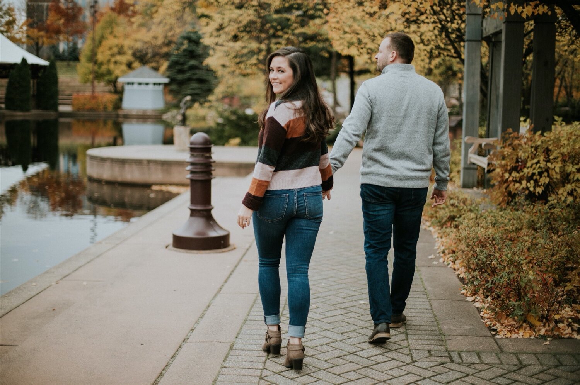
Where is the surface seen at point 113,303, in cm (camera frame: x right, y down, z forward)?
(-136, 85, 480)

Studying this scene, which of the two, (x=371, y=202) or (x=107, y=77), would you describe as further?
(x=107, y=77)

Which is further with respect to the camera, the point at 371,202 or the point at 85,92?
the point at 85,92

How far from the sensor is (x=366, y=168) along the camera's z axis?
3820 mm

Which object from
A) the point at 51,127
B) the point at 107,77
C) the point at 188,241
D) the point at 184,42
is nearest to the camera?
the point at 188,241

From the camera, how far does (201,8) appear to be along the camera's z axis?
2638 centimetres

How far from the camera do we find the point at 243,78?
37031 mm

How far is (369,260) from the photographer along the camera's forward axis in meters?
3.91

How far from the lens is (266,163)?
3.34 m

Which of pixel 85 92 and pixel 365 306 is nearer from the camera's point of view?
pixel 365 306

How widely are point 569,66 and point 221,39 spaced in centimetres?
1345

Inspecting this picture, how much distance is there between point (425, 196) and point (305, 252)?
3.01ft

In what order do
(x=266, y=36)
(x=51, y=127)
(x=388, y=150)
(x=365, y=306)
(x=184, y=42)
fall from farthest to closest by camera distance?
(x=184, y=42)
(x=51, y=127)
(x=266, y=36)
(x=365, y=306)
(x=388, y=150)

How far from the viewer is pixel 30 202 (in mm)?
11805

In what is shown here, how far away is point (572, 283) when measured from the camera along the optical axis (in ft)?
13.5

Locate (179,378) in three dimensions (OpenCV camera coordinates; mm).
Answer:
(-604, 1017, 3416)

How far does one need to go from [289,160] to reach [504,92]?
575 centimetres

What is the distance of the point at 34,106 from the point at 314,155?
48.2 m

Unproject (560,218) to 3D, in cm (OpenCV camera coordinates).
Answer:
(259, 25, 596)

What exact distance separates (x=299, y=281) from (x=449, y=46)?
37.7ft

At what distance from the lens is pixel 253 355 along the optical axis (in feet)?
12.2

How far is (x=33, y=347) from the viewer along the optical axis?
3867 millimetres

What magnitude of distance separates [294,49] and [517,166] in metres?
4.27
